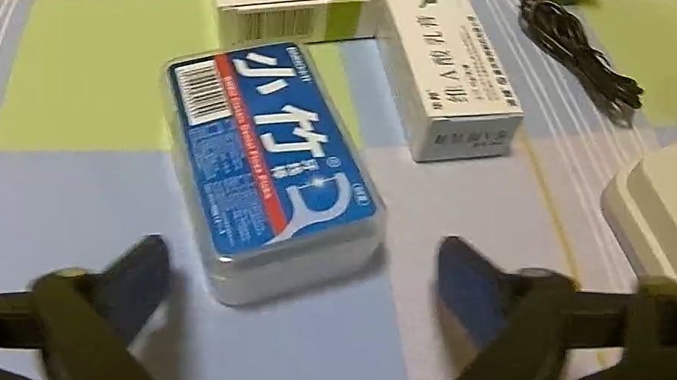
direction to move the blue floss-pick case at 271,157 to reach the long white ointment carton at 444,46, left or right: right
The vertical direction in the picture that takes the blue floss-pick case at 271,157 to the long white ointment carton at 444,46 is up.
